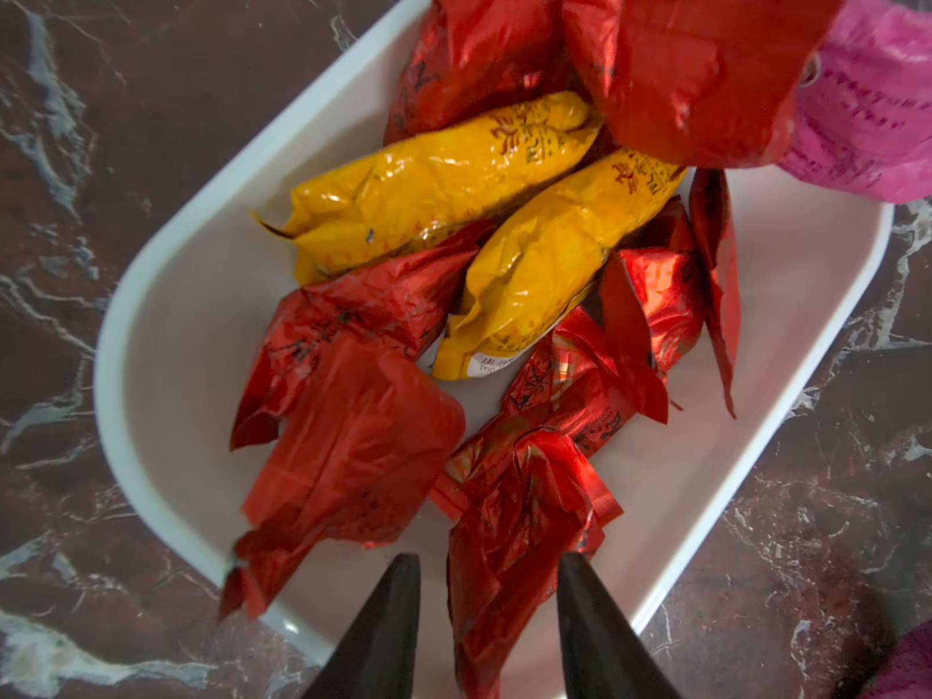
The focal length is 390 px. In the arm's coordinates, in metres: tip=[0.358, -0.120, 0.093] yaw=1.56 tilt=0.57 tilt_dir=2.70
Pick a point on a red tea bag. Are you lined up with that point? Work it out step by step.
Red tea bag: pixel (373, 430)
Spot straight below the gripper: (455, 507)
Error right in the picture ≈ -0.027 m
Error up in the picture ≈ 0.033 m
Picture right, in the arm's axes = (cos(yaw), sin(yaw)) = (cos(1.56), sin(1.56)) = (0.011, 1.000)
Picture up, in the arm's axes = (-sin(yaw), cos(yaw)) = (-1.000, 0.011)
Move = error right * picture right + error up * picture up = -0.027 * (0.011, 1.000) + 0.033 * (-1.000, 0.011) = (-0.033, -0.027) m
New position = tip + move = (0.358, -0.120) + (-0.033, -0.027) = (0.325, -0.147) m
Length of the move = sqrt((-0.033)^2 + (-0.027)^2) = 0.043 m
Lined up (within 0.02 m)? 0.043 >= 0.02, so no
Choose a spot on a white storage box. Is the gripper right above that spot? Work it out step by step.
White storage box: pixel (203, 287)
Spot straight below the gripper: (455, 507)
Error right in the picture ≈ -0.072 m
Error up in the picture ≈ 0.066 m
Picture right, in the arm's axes = (cos(yaw), sin(yaw)) = (cos(1.56), sin(1.56)) = (0.011, 1.000)
Picture up, in the arm's axes = (-sin(yaw), cos(yaw)) = (-1.000, 0.011)
Move = error right * picture right + error up * picture up = -0.072 * (0.011, 1.000) + 0.066 * (-1.000, 0.011) = (-0.067, -0.071) m
New position = tip + move = (0.358, -0.120) + (-0.067, -0.071) = (0.291, -0.191) m
Length of the move = sqrt((-0.067)^2 + (-0.071)^2) = 0.098 m
Lined up (within 0.02 m)? 0.098 >= 0.02, so no
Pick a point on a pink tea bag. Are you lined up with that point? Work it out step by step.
Pink tea bag: pixel (909, 74)
Spot straight below the gripper: (455, 507)
Error right in the picture ≈ 0.104 m
Error up in the picture ≈ 0.115 m
Picture right, in the arm's axes = (cos(yaw), sin(yaw)) = (cos(1.56), sin(1.56)) = (0.011, 1.000)
Picture up, in the arm's axes = (-sin(yaw), cos(yaw)) = (-1.000, 0.011)
Move = error right * picture right + error up * picture up = 0.104 * (0.011, 1.000) + 0.115 * (-1.000, 0.011) = (-0.114, 0.105) m
New position = tip + move = (0.358, -0.120) + (-0.114, 0.105) = (0.244, -0.015) m
Length of the move = sqrt((-0.114)^2 + 0.105^2) = 0.155 m
Lined up (within 0.02 m)? 0.155 >= 0.02, so no
